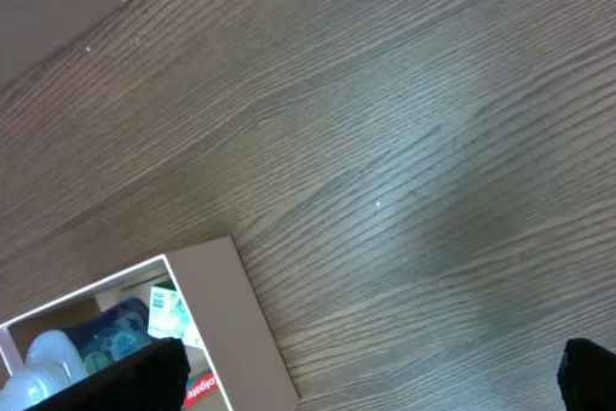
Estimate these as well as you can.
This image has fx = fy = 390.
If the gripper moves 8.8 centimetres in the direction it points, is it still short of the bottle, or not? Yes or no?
Yes.
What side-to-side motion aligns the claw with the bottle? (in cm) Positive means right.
-25.3
